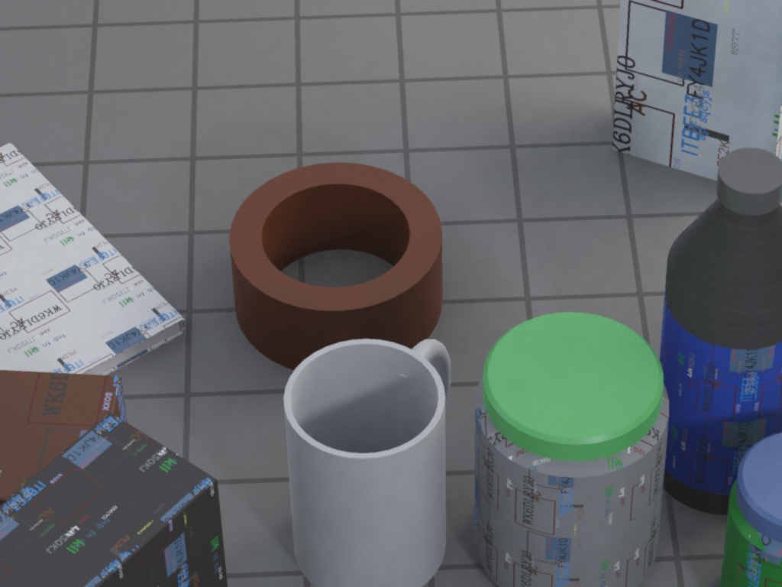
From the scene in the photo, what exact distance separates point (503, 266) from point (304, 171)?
0.117 metres

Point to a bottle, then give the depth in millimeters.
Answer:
(724,332), 1221 millimeters

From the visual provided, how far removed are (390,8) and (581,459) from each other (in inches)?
18.39

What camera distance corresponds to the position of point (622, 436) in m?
1.189

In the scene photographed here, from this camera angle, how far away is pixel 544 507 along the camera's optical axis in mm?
1214

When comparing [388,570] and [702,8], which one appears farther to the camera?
[702,8]

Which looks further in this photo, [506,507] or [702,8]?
[702,8]

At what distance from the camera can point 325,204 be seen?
55.86 inches

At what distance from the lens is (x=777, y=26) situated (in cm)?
138.3

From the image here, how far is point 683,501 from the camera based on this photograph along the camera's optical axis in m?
1.314

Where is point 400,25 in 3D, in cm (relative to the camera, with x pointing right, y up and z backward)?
(0.6, 15.6, -157.3)

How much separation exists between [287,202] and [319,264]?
0.047 m

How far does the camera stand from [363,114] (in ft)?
4.984

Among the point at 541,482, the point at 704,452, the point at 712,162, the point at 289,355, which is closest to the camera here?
the point at 541,482

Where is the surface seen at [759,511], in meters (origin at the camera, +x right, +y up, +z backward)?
(0.162, -0.096, -1.190)

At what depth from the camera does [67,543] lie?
1.098 m

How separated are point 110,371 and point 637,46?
32.7cm

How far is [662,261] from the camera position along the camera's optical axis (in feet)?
4.701
